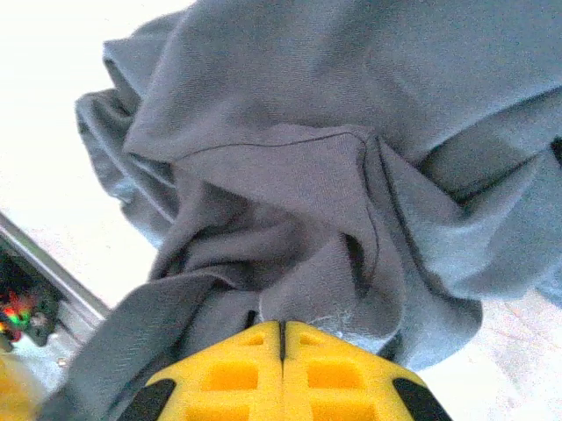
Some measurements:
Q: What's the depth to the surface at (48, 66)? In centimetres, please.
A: About 31.0 cm.
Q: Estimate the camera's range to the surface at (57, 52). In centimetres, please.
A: About 30.2 cm.
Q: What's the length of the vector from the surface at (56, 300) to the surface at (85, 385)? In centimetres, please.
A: About 26.1 cm.
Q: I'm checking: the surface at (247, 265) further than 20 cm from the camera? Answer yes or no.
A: No.
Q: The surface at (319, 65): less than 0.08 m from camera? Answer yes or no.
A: No.
